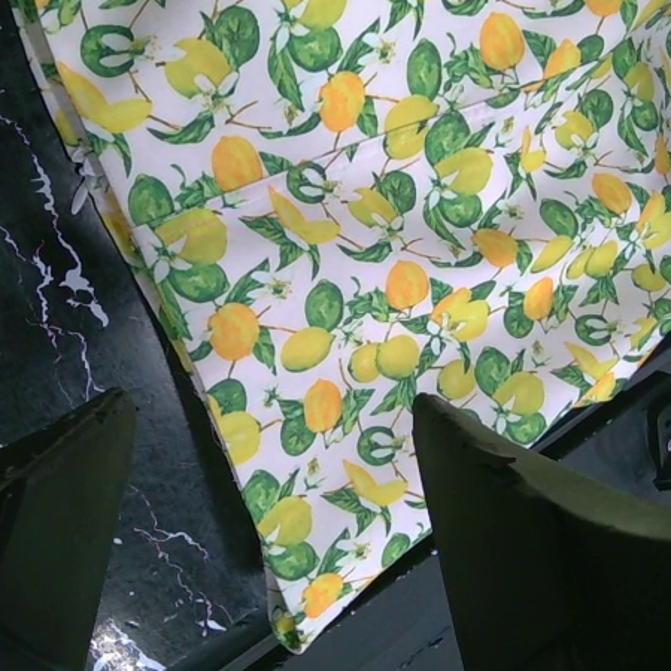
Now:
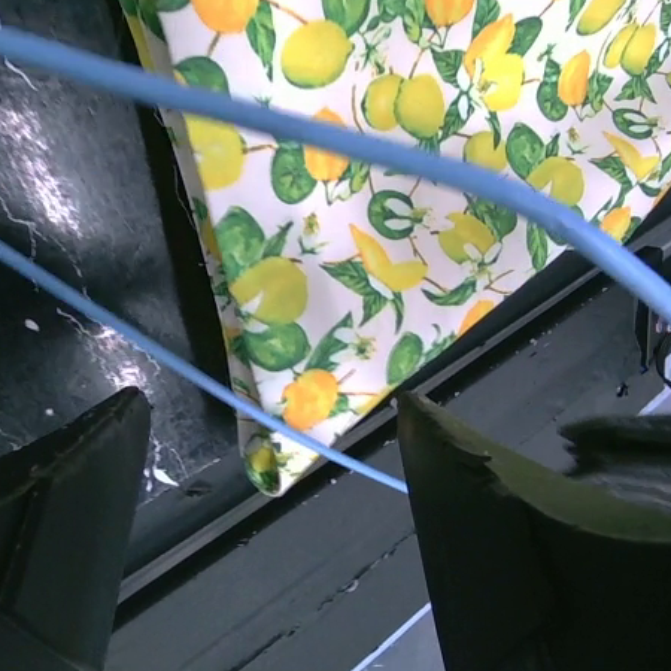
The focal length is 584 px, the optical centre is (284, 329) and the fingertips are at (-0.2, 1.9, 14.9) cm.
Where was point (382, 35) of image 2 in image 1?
[356, 325]
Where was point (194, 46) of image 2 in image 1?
[219, 375]
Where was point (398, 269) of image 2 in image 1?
[383, 488]
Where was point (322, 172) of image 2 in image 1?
[320, 425]
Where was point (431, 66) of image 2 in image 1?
[402, 329]
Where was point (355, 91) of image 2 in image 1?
[341, 361]
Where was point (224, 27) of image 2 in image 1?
[237, 355]
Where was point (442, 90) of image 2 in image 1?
[415, 339]
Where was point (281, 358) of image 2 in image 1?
[297, 570]
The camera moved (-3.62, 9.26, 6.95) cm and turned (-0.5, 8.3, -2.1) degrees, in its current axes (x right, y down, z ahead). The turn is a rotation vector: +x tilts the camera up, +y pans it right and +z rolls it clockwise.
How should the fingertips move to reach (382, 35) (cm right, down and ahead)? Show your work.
Same point in image 1: (356, 325)
Lens distortion: small
Without the rotation = (356, 325) rotated by (0.5, -8.3, 2.1) degrees = (271, 321)
Shift in y = 321 - 35 = 286 px
Pixels from centre = 321 - 329 = -8 px
Depth = (focal length * move down - pixels from centre * move ahead) / shift = (584 * 9.26 - (-8) * 6.95) / 286 = (5407.84 - (-55.6)) / 286 = 5463.44 / 286 = 19.1 cm
Right of the camera = (x - centre x) * depth / focal length = (382 - 284) * 19.1 / 584 = 3.2 cm
Down from the camera = (y - centre y) * depth / focal length = (35 - 329) * 19.1 / 584 = -9.6 cm
From the fingertips = (right, down, depth) - fingertips = (3.2, -9.6, 19.1) - (-0.2, 1.9, 14.9) = (3.4, -11.5, 4.2) cm
Between the fingers? no
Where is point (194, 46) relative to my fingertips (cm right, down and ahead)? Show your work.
Same point in image 1: (219, 375)
Lens distortion: small
Without the rotation = (219, 375) rotated by (0.5, -8.3, 2.1) degrees = (130, 367)
Shift in y = 367 - 46 = 321 px
Pixels from centre = 367 - 329 = 38 px
Depth = (focal length * move down - pixels from centre * move ahead) / shift = (584 * 9.26 - 38 * 6.95) / 321 = (5407.84 - 264.1) / 321 = 5143.74 / 321 = 16.0 cm
Right of the camera = (x - centre x) * depth / focal length = (194 - 284) * 16.0 / 584 = -2.5 cm
Down from the camera = (y - centre y) * depth / focal length = (46 - 329) * 16.0 / 584 = -7.8 cm
From the fingertips = (right, down, depth) - fingertips = (-2.5, -7.8, 16.0) - (-0.2, 1.9, 14.9) = (-2.3, -9.7, 1.1) cm
Between the fingers? no
